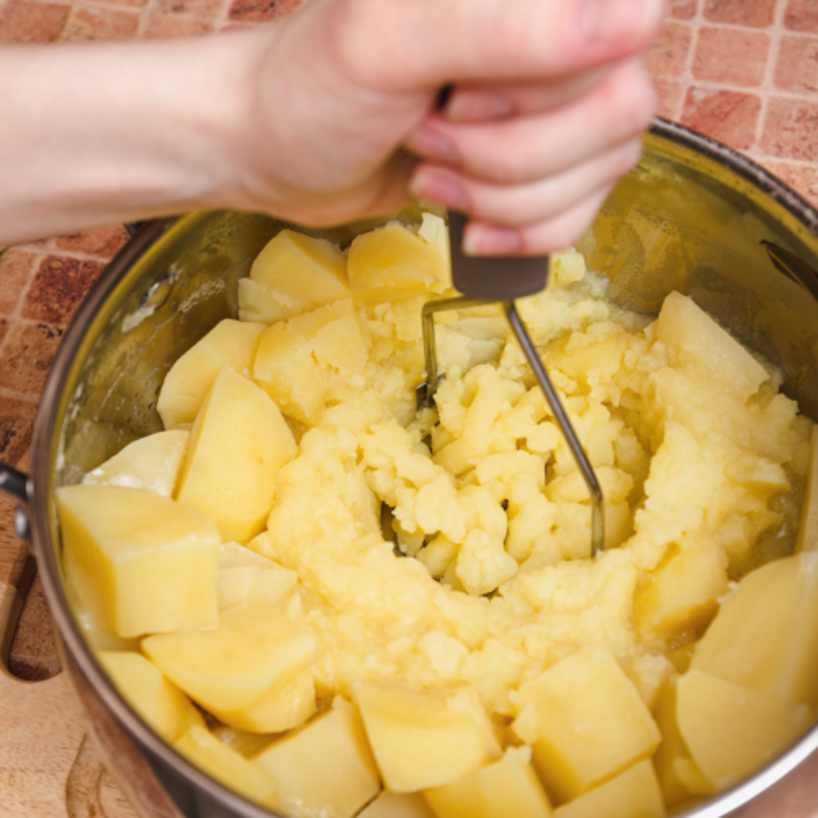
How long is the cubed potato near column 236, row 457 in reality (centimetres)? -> Maybe 5.0 centimetres.
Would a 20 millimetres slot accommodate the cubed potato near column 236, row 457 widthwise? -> No
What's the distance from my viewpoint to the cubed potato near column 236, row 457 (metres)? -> I'd say 0.361 metres.
